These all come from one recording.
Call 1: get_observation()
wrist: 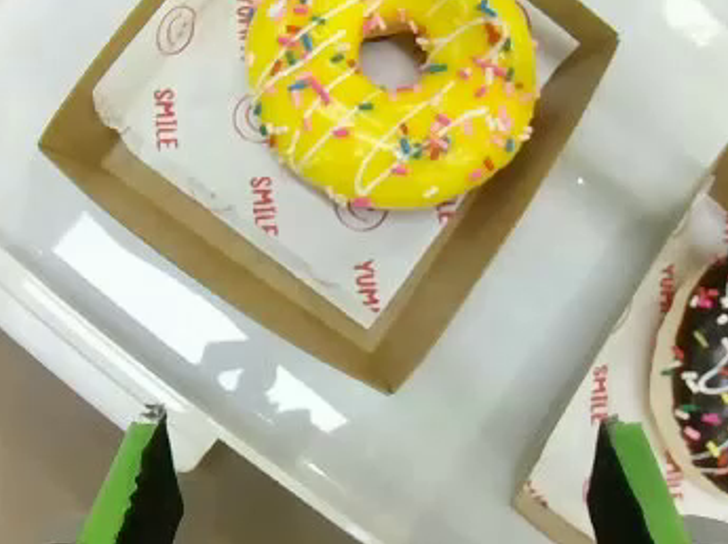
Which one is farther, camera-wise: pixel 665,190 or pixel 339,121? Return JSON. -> {"estimate": "pixel 665,190"}
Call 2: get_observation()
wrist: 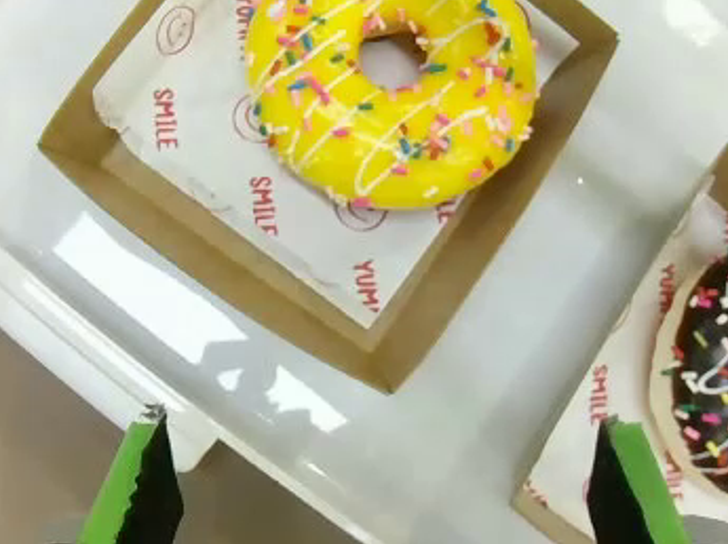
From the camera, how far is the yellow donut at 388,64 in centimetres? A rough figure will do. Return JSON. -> {"estimate_cm": 25}
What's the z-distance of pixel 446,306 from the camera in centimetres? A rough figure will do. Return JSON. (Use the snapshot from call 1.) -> {"estimate_cm": 23}
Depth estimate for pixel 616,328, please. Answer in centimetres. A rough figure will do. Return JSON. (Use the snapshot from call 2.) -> {"estimate_cm": 24}
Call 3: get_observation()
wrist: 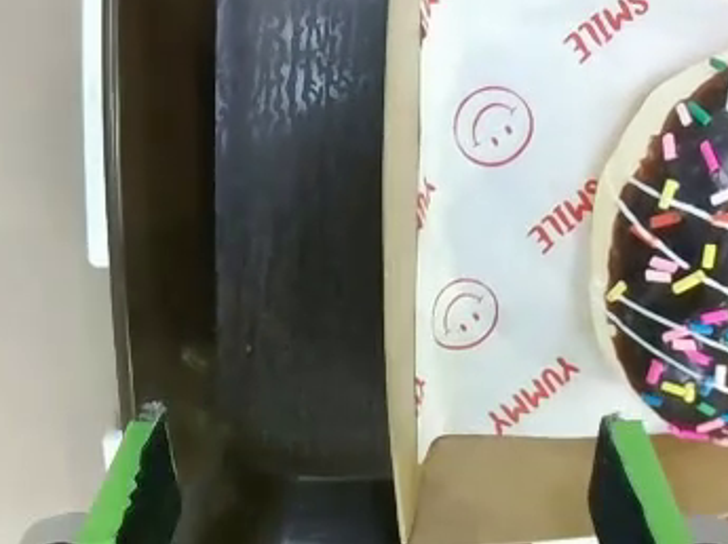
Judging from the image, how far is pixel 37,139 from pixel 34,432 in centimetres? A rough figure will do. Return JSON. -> {"estimate_cm": 18}
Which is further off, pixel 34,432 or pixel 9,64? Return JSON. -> {"estimate": "pixel 34,432"}
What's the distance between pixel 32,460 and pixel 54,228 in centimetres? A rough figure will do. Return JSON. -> {"estimate_cm": 15}
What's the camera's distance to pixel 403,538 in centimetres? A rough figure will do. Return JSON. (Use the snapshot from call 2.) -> {"estimate_cm": 24}
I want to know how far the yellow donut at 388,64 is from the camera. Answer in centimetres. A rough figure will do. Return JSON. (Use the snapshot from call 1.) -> {"estimate_cm": 25}
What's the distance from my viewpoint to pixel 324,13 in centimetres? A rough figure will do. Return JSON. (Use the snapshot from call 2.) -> {"estimate_cm": 22}
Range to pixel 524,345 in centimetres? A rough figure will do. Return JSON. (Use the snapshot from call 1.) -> {"estimate_cm": 25}
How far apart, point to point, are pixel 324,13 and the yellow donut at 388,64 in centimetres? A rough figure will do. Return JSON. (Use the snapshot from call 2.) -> {"estimate_cm": 3}
